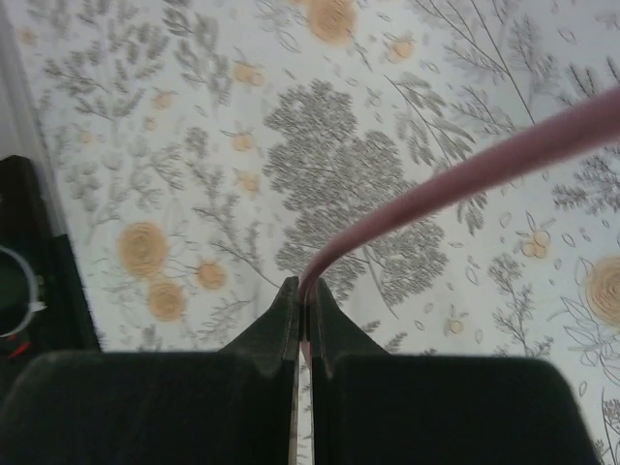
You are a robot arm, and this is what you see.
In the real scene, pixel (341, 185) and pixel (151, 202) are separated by 5 inches, point to point.
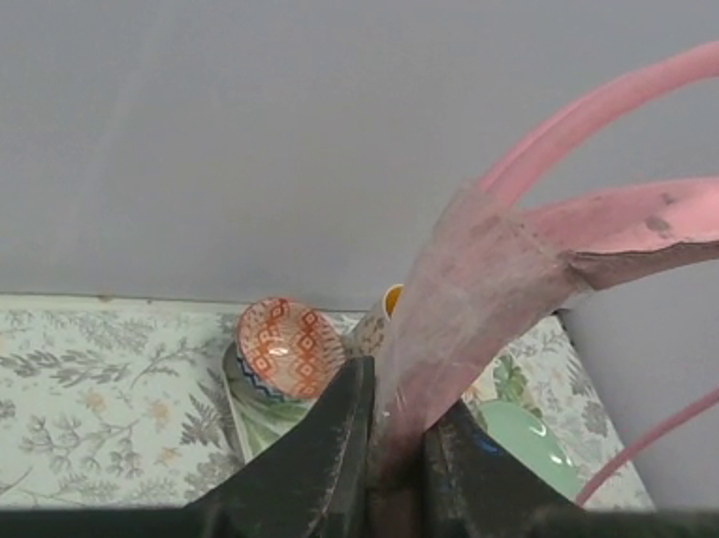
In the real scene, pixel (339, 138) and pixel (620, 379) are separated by 27 inches, point to point.
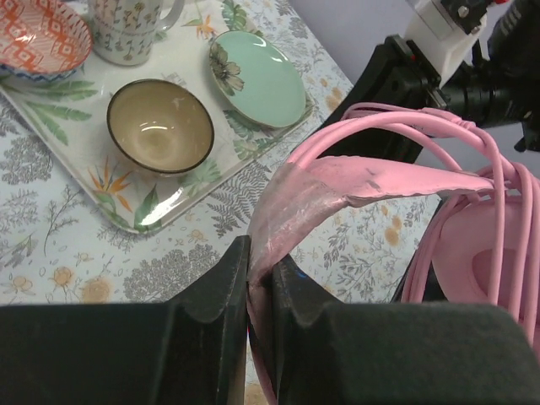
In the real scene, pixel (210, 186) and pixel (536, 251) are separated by 16 inches, point to point.
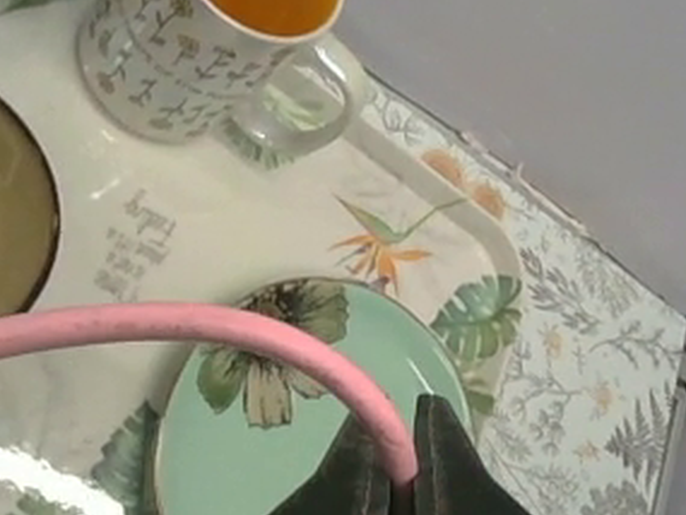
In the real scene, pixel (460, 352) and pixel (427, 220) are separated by 3 inches, point to point.
